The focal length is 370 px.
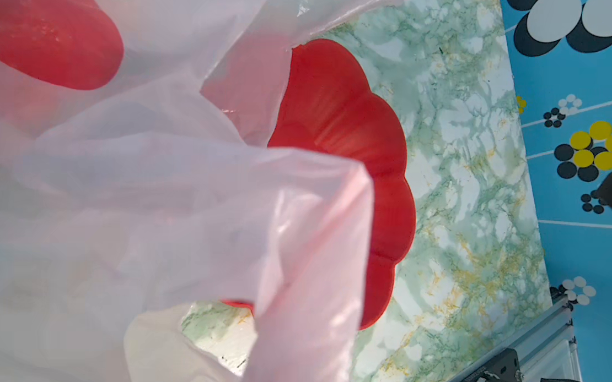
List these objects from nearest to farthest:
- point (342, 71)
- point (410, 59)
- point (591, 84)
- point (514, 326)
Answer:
point (342, 71)
point (410, 59)
point (514, 326)
point (591, 84)

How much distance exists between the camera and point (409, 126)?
1.660 ft

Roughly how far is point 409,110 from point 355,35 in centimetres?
12.0

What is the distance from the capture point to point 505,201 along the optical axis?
64.5 centimetres

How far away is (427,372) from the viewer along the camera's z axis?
47.1 cm

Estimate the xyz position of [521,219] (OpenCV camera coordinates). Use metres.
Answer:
(0.355, 0.047, 0.672)

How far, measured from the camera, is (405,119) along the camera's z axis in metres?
0.504

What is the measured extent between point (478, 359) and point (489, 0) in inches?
21.79

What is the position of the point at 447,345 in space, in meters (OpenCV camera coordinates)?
(0.178, 0.189, 0.500)

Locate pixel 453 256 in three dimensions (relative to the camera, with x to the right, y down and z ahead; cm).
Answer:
(19.6, 8.5, 53.3)

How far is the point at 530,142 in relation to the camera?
2.481ft

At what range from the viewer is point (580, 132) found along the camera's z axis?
27.59 inches

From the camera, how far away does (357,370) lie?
15.69 inches

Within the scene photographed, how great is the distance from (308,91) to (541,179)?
1.892 ft

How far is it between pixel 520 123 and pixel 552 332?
0.341 meters

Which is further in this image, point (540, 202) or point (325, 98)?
point (540, 202)

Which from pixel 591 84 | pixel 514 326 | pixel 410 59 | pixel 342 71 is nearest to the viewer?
pixel 342 71

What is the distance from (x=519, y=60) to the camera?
758mm

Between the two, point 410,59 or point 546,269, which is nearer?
point 410,59

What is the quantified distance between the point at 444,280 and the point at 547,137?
1.282ft

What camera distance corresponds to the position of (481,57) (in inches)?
25.63

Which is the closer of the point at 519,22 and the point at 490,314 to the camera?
the point at 490,314

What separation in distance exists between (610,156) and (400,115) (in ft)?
1.366
